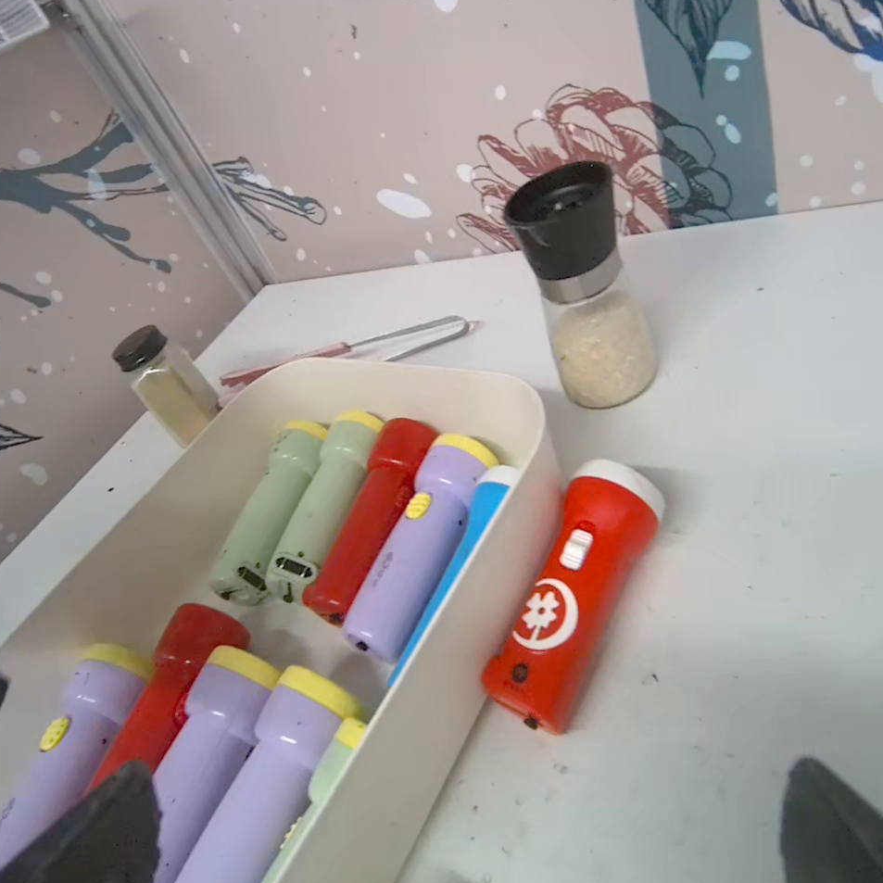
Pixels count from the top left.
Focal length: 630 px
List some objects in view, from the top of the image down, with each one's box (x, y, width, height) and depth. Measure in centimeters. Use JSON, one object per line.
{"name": "small glass spice jar", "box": [505, 161, 152, 248], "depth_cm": 32.3}
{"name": "small glass spice jar", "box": [113, 325, 106, 121], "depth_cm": 52.5}
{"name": "red flashlight", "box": [302, 418, 136, 207], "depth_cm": 38.4}
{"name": "purple flashlight", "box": [342, 435, 156, 227], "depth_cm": 31.1}
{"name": "red flashlight", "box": [483, 460, 181, 274], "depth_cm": 29.2}
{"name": "red flashlight", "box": [88, 603, 162, 187], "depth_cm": 31.9}

